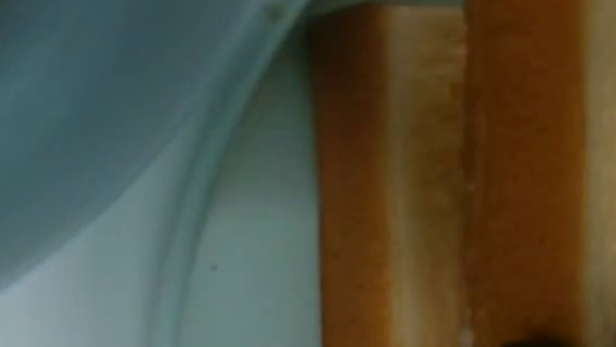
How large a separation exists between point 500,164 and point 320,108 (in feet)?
0.123

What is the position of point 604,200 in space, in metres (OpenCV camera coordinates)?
(0.034, 0.003, 0.117)

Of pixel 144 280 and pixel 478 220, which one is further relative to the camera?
pixel 144 280

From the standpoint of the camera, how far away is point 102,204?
0.402ft

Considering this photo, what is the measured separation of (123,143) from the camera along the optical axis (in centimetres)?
12.6

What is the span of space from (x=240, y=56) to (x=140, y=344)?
46mm

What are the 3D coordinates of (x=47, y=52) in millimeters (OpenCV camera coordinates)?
(-35, -16, 130)

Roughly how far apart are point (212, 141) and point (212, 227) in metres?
0.013

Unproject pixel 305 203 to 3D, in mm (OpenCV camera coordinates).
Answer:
(0, 5, 154)

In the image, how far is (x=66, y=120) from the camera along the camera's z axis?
0.127 meters

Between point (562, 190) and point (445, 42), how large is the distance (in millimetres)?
33

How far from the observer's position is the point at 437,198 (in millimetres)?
141

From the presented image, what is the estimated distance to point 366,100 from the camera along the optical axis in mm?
140

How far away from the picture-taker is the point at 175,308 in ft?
0.477

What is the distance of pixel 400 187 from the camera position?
13.9 cm

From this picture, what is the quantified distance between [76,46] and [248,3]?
0.97 inches

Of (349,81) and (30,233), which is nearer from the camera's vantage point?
(30,233)

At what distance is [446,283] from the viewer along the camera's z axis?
5.60 inches

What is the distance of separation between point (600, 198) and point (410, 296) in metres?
0.034

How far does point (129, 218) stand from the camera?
14.4cm
